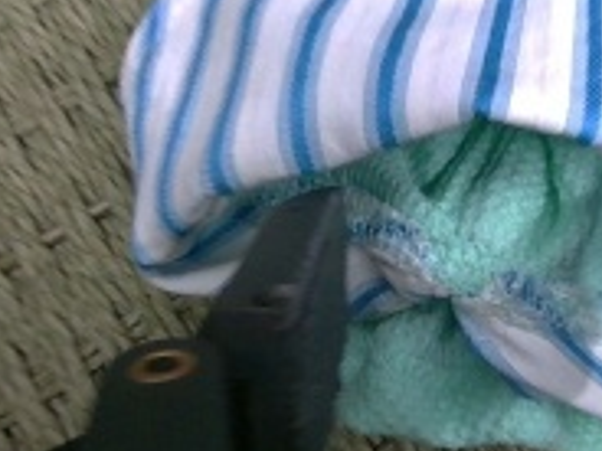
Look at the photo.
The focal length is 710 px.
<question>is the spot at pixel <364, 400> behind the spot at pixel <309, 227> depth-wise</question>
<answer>yes</answer>
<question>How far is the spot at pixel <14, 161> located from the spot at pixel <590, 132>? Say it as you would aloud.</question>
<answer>thirteen centimetres</answer>
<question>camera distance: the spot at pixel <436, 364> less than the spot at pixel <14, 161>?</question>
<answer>yes</answer>
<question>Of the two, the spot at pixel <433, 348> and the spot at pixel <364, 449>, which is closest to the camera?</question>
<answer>the spot at pixel <433, 348></answer>
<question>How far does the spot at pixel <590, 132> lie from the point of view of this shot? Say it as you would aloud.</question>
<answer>eight centimetres</answer>
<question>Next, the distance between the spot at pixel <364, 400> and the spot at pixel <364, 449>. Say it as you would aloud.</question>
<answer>two centimetres</answer>
